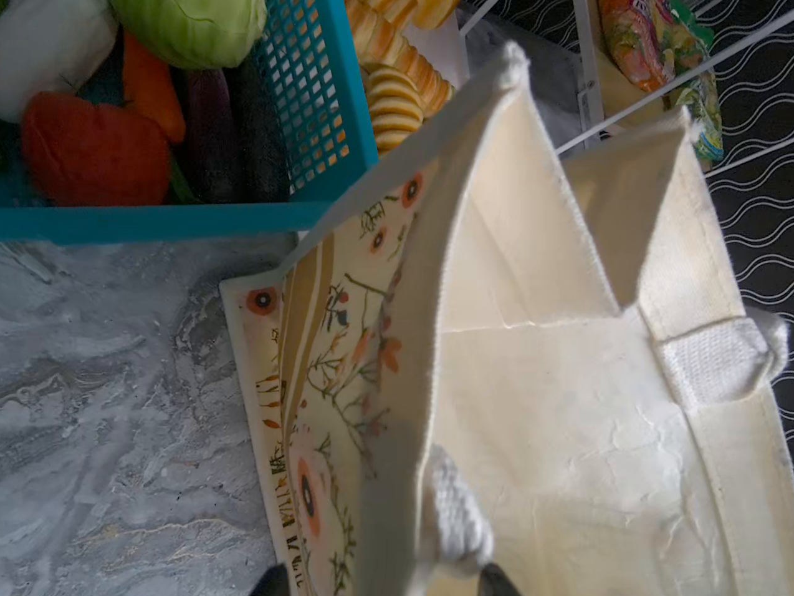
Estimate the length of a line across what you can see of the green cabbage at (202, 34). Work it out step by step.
Real span ~ 7.8 cm
Edge pixels: (133, 34), (260, 34)
Span in the image = 260 - 133 = 127 px
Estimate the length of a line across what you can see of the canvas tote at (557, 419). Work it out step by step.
Real span ~ 32.2 cm
Edge pixels: (260, 479), (770, 376)
Span in the image = sqrt((770 - 260)**2 + (479 - 376)**2) = 520 px
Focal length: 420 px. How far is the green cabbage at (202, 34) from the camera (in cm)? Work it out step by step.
Distance from the camera = focal length * real span / span in the image = 420 * 7.8 / 127 = 25.8 cm
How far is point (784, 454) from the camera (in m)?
0.198
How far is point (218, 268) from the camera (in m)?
0.335
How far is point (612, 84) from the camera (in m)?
0.416
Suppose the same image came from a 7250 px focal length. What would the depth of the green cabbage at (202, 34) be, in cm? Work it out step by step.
Distance from the camera = focal length * real span / span in the image = 7250 * 7.8 / 127 = 445.3 cm
